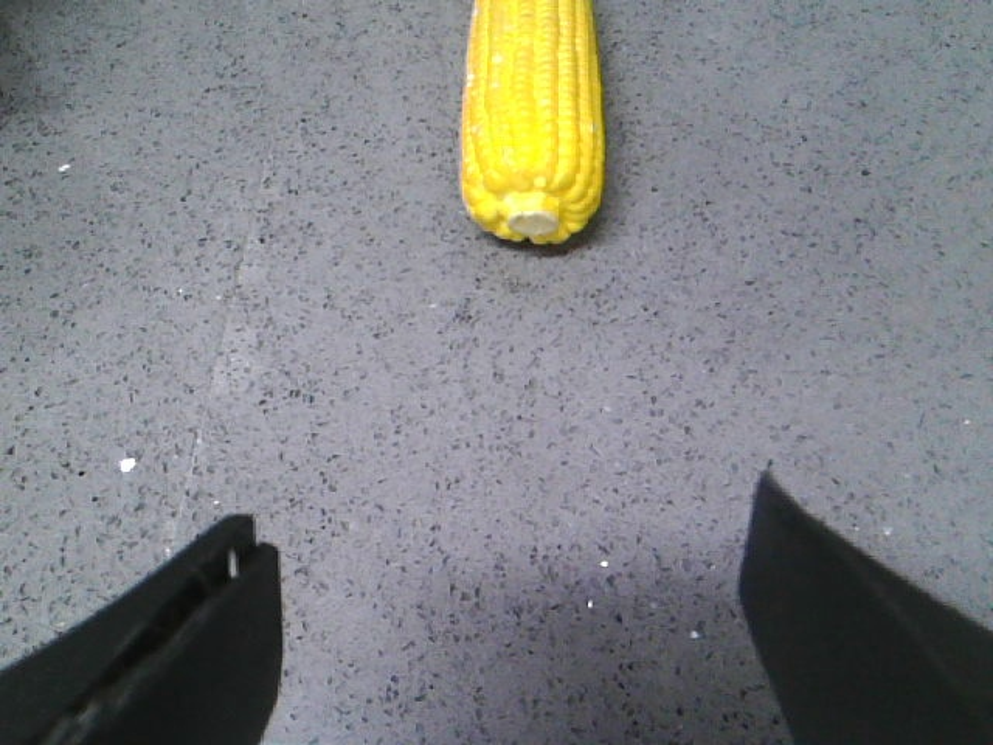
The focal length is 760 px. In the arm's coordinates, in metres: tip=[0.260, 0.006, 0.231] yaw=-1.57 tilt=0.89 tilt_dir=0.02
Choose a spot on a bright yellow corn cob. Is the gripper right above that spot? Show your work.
Bright yellow corn cob: at (532, 112)
Spot straight below the gripper: (520, 678)
Gap right in the image ~ 0.010 m
Gap up in the image ~ 0.172 m
Image right, in the arm's axes = (cos(yaw), sin(yaw)) = (cos(-1.57), sin(-1.57)) = (0.001, -1.000)
Image up, in the arm's axes = (-sin(yaw), cos(yaw)) = (1.000, 0.001)
Move = gap right * image right + gap up * image up = 0.010 * (0.001, -1.000) + 0.172 * (1.000, 0.001) = (0.172, -0.010) m
New position = tip + move = (0.260, 0.006) + (0.172, -0.010) = (0.432, -0.004) m
Distance to move = sqrt(0.172**2 + (-0.010)**2) = 0.172 m
Lined up (within 0.02 m)? 0.172 >= 0.02, so no
